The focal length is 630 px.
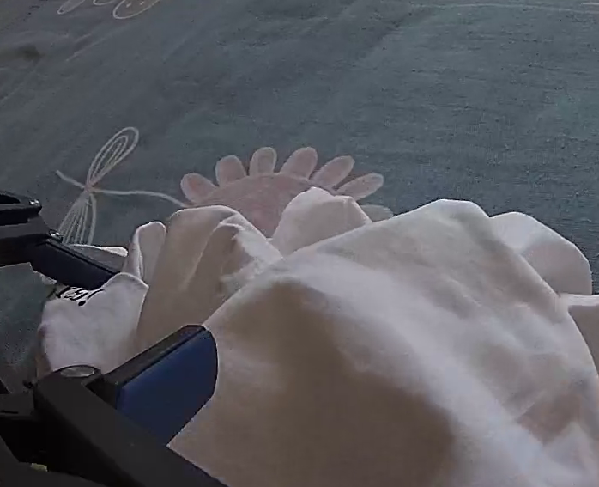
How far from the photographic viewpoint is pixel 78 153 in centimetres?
45.7

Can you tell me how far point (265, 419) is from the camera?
0.496 feet

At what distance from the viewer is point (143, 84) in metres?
0.499

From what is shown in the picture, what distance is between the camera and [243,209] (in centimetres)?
35.7

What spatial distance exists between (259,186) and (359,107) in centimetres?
8.3

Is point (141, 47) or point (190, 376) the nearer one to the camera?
point (190, 376)

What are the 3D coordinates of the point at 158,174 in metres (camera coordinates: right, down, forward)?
(-0.092, -0.043, 0.406)

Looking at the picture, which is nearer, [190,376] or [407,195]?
[190,376]

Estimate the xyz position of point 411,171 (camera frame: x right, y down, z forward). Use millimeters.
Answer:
(59, -38, 335)

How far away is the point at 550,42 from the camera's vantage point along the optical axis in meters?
0.378

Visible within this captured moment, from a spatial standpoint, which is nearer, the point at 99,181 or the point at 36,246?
the point at 36,246

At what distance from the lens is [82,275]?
311mm

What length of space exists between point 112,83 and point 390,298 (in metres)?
0.436

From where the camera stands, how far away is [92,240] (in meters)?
0.382

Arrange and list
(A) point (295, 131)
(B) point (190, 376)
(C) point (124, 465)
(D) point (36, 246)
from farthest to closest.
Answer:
(A) point (295, 131)
(D) point (36, 246)
(B) point (190, 376)
(C) point (124, 465)

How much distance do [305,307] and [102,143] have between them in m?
0.344

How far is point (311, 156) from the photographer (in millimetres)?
371

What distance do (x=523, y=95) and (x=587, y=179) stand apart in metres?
0.083

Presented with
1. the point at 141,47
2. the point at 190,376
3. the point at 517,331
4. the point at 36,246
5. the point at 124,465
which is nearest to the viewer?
the point at 124,465

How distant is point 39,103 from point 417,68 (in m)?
0.350

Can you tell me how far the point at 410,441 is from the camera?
0.133m

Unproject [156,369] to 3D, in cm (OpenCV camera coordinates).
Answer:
(-2.5, 2.2, 10.9)
